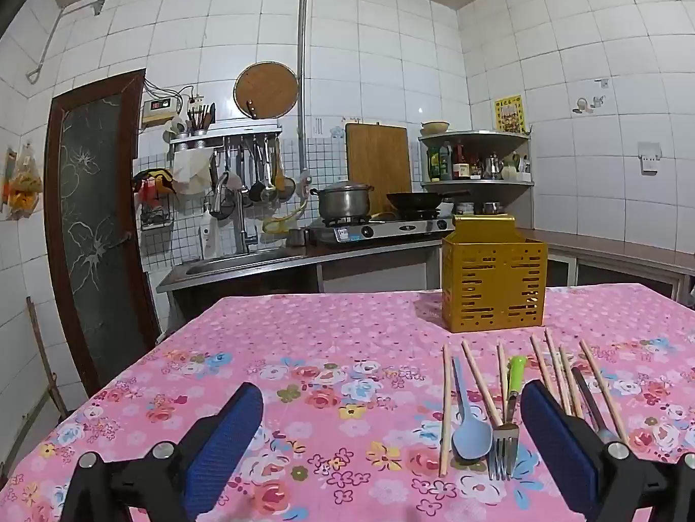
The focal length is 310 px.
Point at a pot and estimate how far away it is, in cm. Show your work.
Position in the image: (341, 202)
Endpoints: (318, 206), (369, 198)
Size in the image = sqrt((369 - 318)^2 + (206 - 198)^2) = 52 px
Actual size: about 23.8 cm
Distance = focal length * actual size / size in the image = 310 * 23.8 / 52 = 141.9 cm
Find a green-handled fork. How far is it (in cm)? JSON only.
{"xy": [509, 421], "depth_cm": 25.1}
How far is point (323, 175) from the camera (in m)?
1.66
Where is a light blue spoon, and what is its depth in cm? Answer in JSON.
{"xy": [468, 431], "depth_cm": 24.2}
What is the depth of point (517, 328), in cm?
44.7
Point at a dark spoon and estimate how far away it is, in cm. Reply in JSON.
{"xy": [590, 406], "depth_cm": 24.8}
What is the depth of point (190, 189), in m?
1.19
